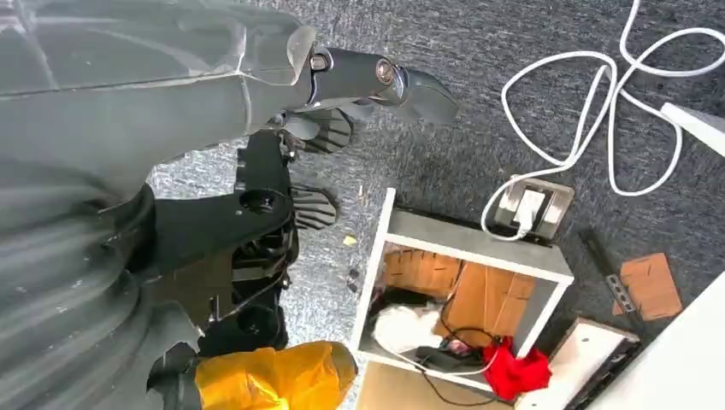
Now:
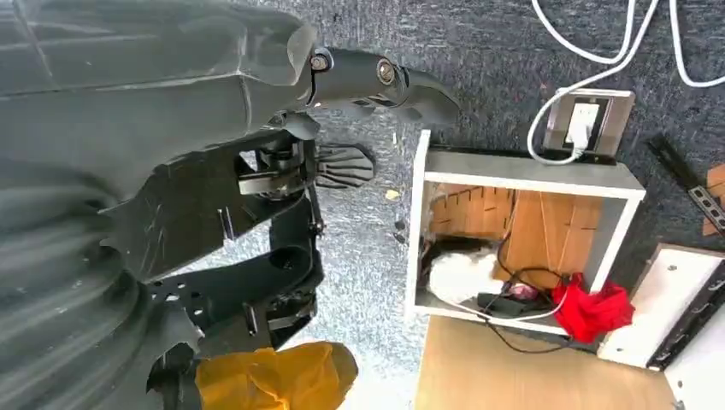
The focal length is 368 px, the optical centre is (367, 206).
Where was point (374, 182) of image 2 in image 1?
[334, 227]
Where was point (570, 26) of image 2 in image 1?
[530, 125]
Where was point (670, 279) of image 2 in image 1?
[582, 349]
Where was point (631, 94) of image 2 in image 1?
[571, 190]
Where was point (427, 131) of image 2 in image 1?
[393, 190]
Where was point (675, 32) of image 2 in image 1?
[610, 148]
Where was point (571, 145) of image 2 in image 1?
[517, 224]
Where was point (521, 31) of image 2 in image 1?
[488, 120]
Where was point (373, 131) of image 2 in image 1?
[341, 181]
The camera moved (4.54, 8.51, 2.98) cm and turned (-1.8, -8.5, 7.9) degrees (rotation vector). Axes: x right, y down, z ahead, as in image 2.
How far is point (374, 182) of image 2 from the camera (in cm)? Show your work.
In image 1: (334, 227)
Lens distortion: small
Without the rotation = (334, 227) rotated by (1.8, 8.5, -7.9) degrees = (391, 216)
Parallax in y = 216 - 182 = 34 px
Pixels from centre = 216 - 206 = 10 px
Depth = (focal length · move down - pixels from centre · move ahead) / parallax = (368 · 8.51 - 10 · 2.98) / 34 = (3131.68 - 29.8) / 34 = 3101.88 / 34 = 91.2 cm
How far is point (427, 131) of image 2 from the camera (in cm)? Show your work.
In image 1: (393, 190)
Lens distortion: small
Without the rotation = (393, 190) rotated by (1.8, 8.5, -7.9) degrees = (445, 171)
Parallax in y = 171 - 131 = 40 px
Pixels from centre = 171 - 206 = -35 px
Depth = (focal length · move down - pixels from centre · move ahead) / parallax = (368 · 8.51 - (-35) · 2.98) / 40 = (3131.68 - (-104.3)) / 40 = 3235.98 / 40 = 80.9 cm
